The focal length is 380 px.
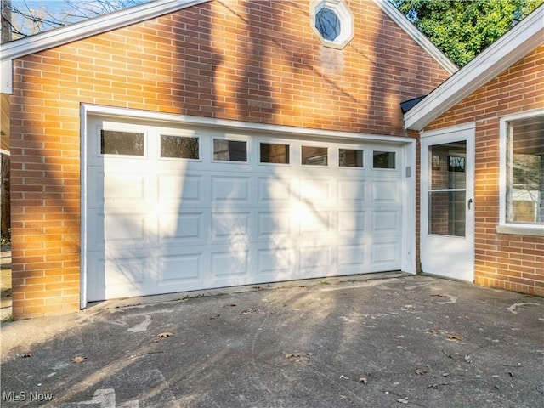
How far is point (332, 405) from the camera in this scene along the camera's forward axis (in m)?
2.38

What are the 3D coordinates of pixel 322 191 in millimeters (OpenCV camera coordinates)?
(803, -196, 6094)

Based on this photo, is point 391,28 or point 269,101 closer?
point 269,101

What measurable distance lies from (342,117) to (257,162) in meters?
1.57

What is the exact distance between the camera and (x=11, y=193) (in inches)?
161

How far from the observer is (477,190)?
18.7 ft

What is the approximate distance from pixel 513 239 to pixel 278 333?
12.1 ft

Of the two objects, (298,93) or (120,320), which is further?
(298,93)

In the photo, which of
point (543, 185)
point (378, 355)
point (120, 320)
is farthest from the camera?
point (543, 185)

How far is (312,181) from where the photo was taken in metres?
6.02

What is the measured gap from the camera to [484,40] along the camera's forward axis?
13359mm

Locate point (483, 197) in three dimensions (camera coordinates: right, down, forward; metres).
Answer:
(3.09, -0.09, 5.62)

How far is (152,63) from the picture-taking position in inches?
190

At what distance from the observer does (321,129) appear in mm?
5871

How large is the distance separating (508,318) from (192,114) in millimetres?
4407

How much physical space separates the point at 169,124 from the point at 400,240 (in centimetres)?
432

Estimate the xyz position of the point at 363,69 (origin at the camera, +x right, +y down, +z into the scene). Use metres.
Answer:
(1.49, -2.20, 6.25)

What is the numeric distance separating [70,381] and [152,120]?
319 centimetres

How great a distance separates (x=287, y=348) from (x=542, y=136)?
4417mm

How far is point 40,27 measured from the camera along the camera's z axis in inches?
394

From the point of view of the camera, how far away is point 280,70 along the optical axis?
561 cm

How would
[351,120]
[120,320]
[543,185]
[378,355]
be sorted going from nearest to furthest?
[378,355]
[120,320]
[543,185]
[351,120]

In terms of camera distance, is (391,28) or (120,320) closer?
(120,320)
